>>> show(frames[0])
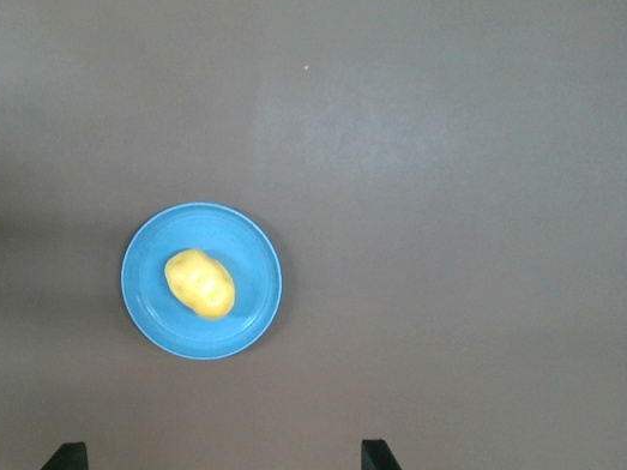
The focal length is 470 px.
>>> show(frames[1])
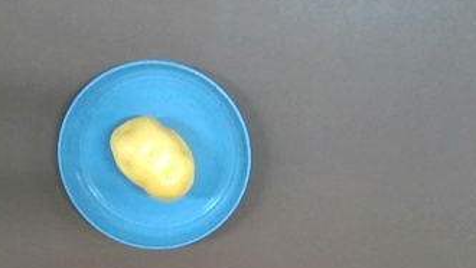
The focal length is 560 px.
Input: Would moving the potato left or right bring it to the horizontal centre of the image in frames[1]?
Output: Right
